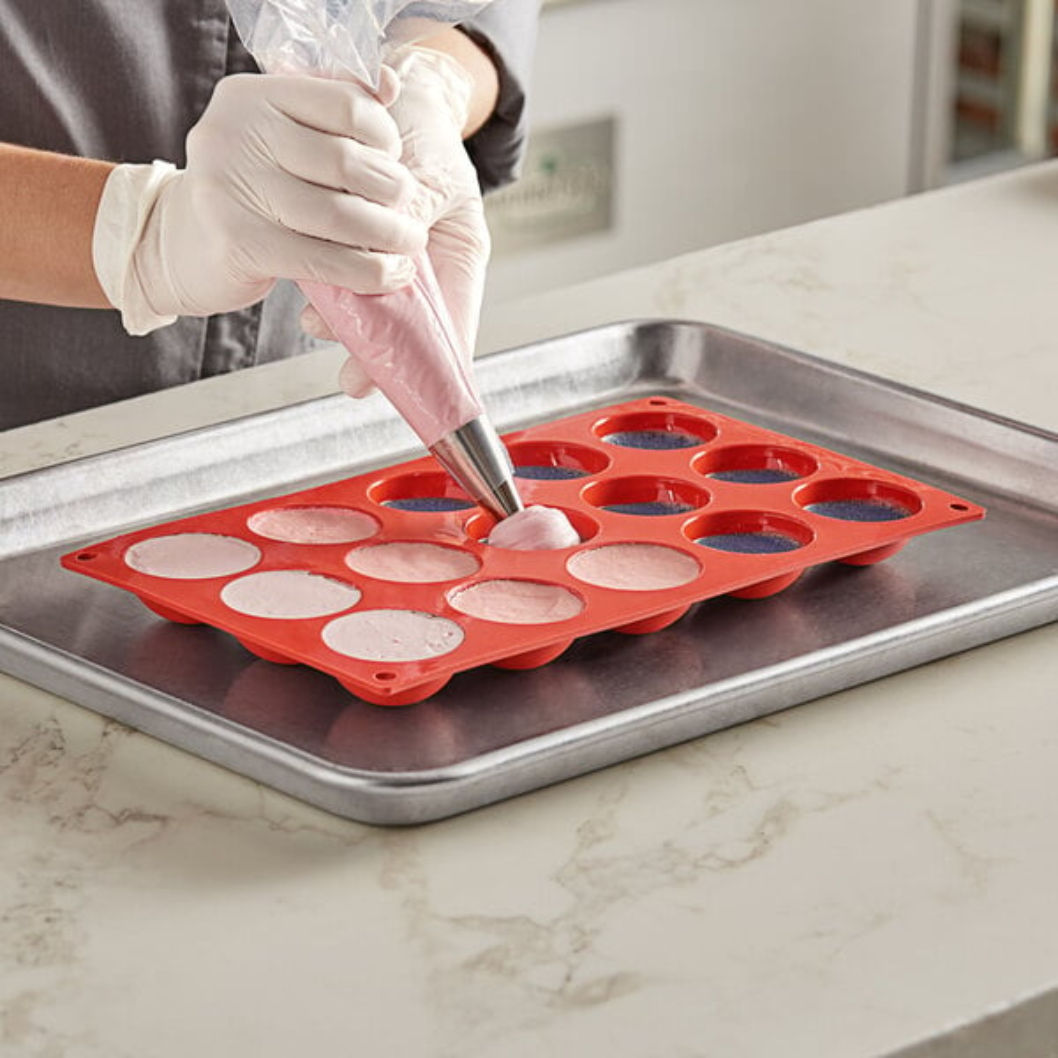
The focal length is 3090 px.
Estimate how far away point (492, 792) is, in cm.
95.3
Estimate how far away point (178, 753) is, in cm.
99.0
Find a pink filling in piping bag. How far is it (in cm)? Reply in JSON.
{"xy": [424, 378], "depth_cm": 108.8}
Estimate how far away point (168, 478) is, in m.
1.167
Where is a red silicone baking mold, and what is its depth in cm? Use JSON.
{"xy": [598, 503], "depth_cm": 113.5}
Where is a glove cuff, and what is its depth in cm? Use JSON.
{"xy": [126, 240], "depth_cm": 114.9}
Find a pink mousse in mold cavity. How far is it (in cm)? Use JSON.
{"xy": [288, 595], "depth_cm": 103.9}
